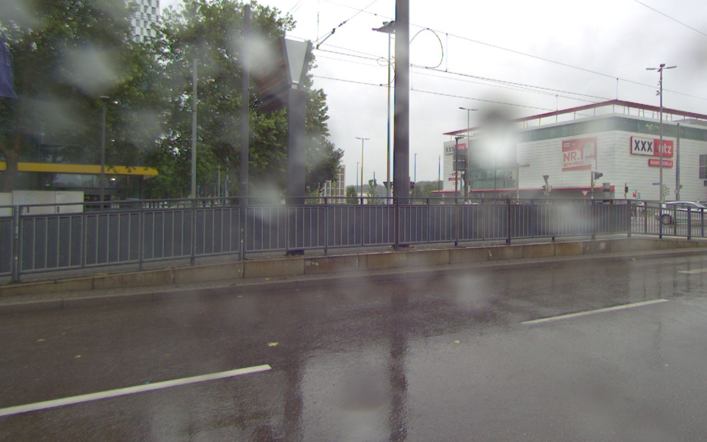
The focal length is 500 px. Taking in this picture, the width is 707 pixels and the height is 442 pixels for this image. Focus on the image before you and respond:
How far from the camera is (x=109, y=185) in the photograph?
51.5 meters

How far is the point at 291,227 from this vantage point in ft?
27.4

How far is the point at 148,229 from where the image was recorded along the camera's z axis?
7374mm

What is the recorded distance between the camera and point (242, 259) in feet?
25.8

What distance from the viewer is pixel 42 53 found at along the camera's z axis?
28.6m

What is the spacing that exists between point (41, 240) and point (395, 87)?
6.29 metres

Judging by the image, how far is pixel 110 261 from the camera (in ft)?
23.8

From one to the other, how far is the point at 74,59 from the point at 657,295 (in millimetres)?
32292

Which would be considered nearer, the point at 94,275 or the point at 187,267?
the point at 94,275

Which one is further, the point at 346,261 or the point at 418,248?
the point at 418,248

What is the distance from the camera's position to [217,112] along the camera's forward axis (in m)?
35.8

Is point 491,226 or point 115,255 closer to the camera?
point 115,255

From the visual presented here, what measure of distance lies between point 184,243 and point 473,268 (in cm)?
509

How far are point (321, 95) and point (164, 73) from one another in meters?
11.7

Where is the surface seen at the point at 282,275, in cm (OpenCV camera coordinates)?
(-110, 82, 797)

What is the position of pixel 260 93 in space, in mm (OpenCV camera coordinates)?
(-1774, -2352, 9567)

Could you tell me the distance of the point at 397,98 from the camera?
9679 mm

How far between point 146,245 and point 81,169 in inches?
1988

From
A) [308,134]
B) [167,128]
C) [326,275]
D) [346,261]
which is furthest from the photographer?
[308,134]

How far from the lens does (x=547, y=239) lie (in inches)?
433

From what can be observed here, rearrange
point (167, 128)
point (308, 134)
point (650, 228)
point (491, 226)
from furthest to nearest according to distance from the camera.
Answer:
point (308, 134) → point (167, 128) → point (650, 228) → point (491, 226)

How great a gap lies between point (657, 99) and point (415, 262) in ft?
158

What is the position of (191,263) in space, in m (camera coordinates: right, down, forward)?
(-2.35, 0.59, 7.52)
